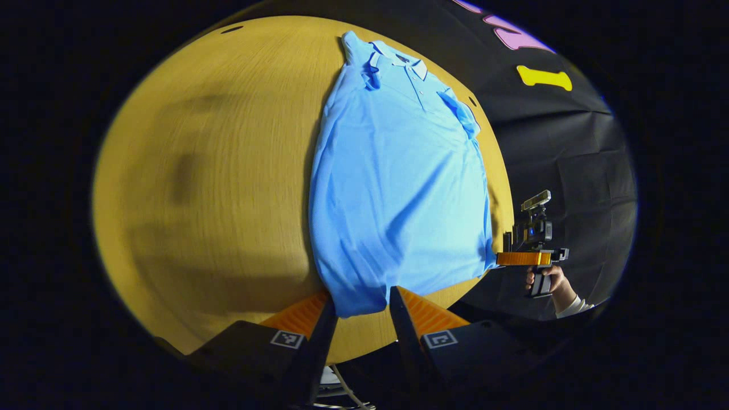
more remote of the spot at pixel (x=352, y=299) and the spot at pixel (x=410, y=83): the spot at pixel (x=410, y=83)
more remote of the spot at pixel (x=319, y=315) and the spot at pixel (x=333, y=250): the spot at pixel (x=333, y=250)
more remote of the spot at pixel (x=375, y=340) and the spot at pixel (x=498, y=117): the spot at pixel (x=498, y=117)
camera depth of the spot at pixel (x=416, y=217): 19 centimetres
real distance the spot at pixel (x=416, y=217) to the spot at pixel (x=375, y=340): 16 centimetres
